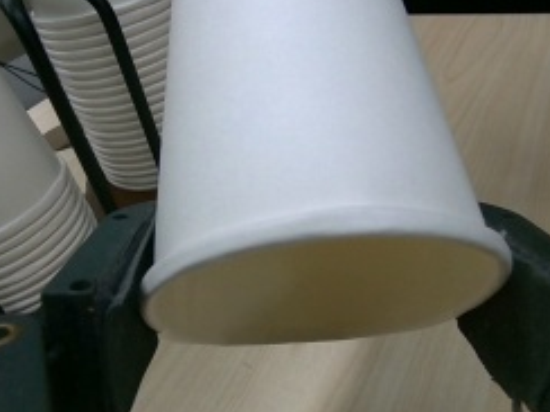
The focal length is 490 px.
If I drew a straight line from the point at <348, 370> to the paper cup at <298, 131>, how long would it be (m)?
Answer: Roughly 0.144 m.
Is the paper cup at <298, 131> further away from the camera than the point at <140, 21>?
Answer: No
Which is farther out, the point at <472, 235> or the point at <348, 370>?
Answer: The point at <348, 370> is further.
